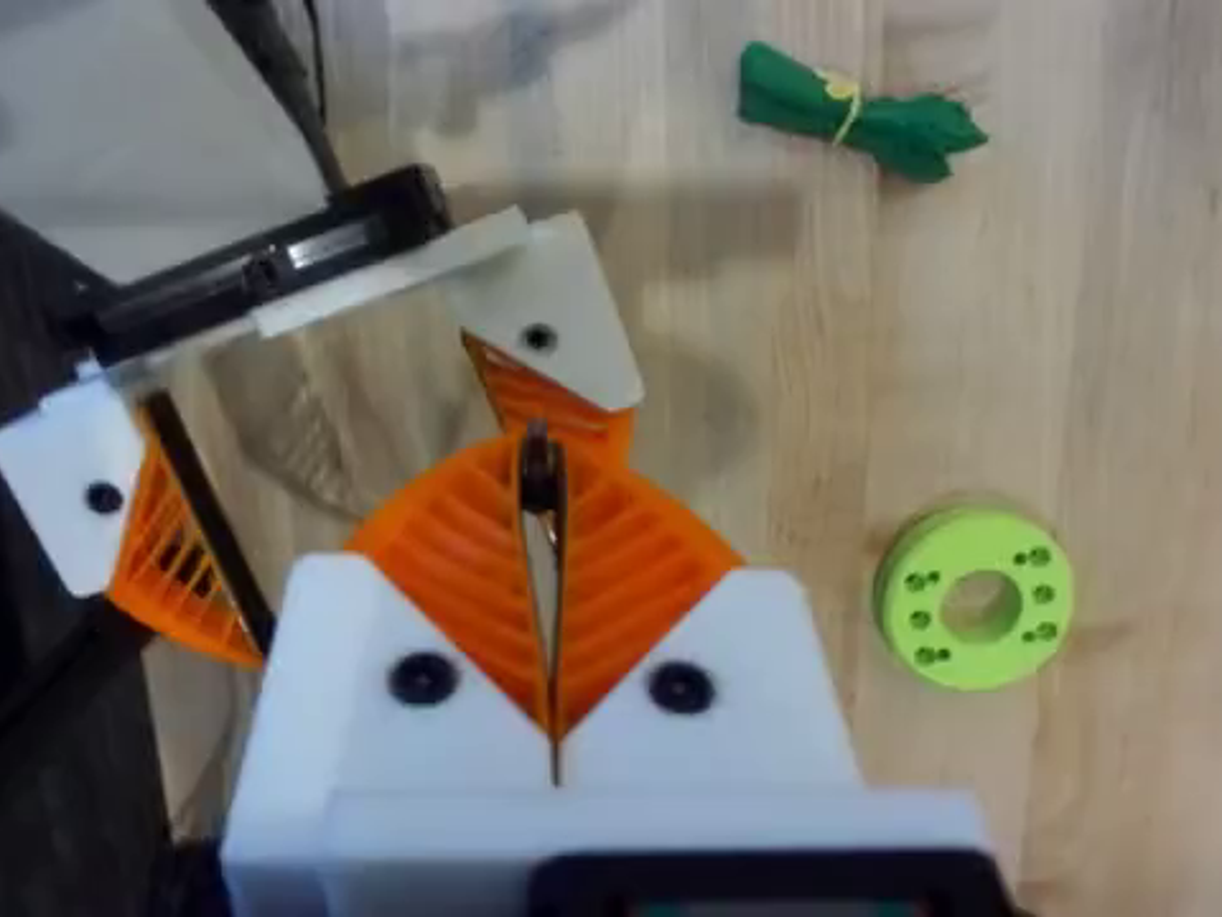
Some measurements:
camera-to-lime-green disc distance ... 43 cm
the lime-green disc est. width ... 9 cm
